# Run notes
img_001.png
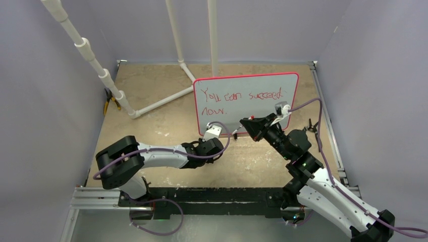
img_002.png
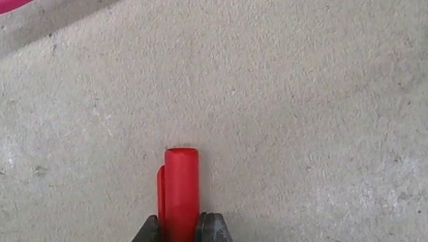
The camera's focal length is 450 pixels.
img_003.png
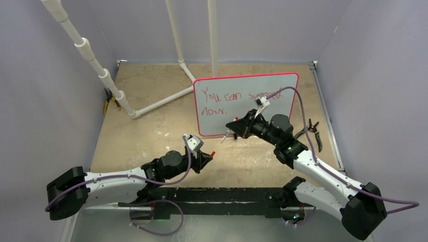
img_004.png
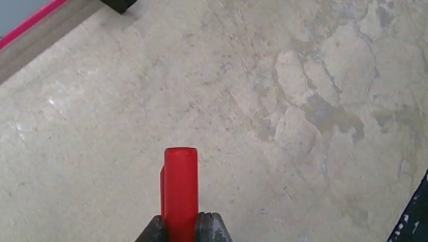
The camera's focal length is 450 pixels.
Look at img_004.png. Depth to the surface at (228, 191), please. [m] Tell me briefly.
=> The camera is 0.258m from the surface at (228, 191).
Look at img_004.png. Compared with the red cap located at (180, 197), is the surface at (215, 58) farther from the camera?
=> yes
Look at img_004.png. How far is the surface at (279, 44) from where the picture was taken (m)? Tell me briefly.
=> Estimated at 0.324m.
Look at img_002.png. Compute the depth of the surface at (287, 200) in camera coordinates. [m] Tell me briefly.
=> Maybe 0.150m.
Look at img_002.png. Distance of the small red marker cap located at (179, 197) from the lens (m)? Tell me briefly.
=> Approximately 0.140m.
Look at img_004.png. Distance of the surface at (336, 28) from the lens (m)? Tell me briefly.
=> Around 0.351m.
